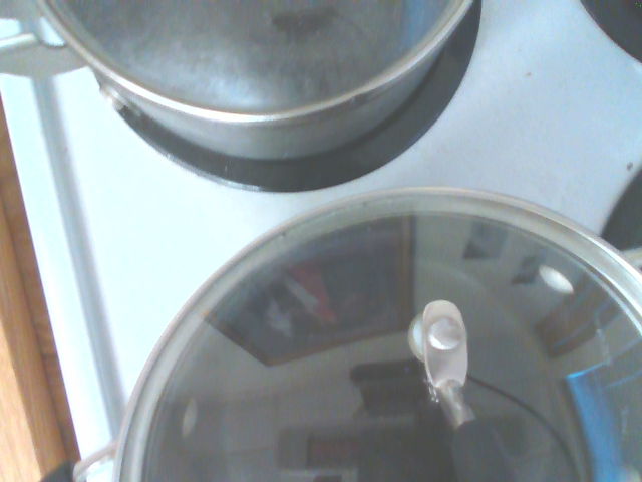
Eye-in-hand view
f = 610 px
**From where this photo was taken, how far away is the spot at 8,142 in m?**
0.276 m

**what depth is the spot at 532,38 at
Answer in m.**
0.288 m

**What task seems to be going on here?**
It looks like a task with the cookware on the stove, though exactly what is being done isn't clear.

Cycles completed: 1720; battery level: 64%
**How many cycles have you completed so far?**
1720 cycles

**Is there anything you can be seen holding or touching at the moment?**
Nothing that can be seen

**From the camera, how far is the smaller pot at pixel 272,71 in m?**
0.197 m

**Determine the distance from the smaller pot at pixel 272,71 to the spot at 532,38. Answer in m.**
0.151 m

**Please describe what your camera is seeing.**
A metal pot and a larger piece of cookware with a reflective glass lid sit on a white stovetop with dark burner areas.

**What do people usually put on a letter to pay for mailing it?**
A postage stamp

